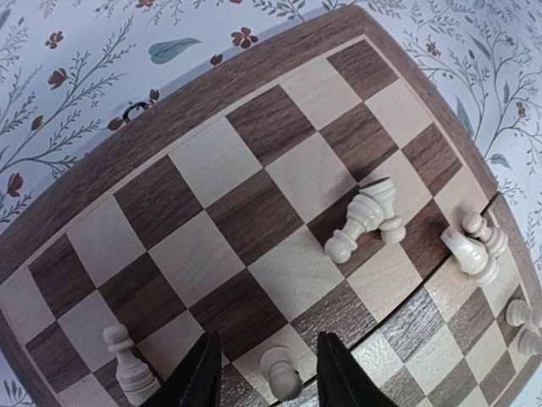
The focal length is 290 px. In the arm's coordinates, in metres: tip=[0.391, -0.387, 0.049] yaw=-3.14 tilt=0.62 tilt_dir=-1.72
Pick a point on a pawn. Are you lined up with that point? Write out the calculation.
Pawn: at (494, 237)
Where the gripper would land if it went straight down: (265, 331)
Error right in the image ≈ 0.115 m
Error up in the image ≈ 0.035 m
Image right, in the arm's axes = (cos(yaw), sin(yaw)) = (cos(-3.14), sin(-3.14)) = (-1.000, -0.002)
Image up, in the arm's axes = (-sin(yaw), cos(yaw)) = (0.002, -1.000)
Move = error right × image right + error up × image up = 0.115 × (-1.000, -0.002) + 0.035 × (0.002, -1.000) = (-0.115, -0.035) m
Goal = tip + move = (0.391, -0.387) + (-0.115, -0.035) = (0.276, -0.422) m
Distance to move = √((-0.115)² + (-0.035)²) = 0.120 m
Lined up (within 0.02 m)? 0.120 ≥ 0.02, so no
